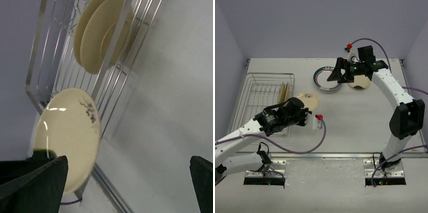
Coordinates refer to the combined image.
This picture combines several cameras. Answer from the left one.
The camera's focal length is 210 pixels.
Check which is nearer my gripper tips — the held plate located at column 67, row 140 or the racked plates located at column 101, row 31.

The nearer one: the held plate.

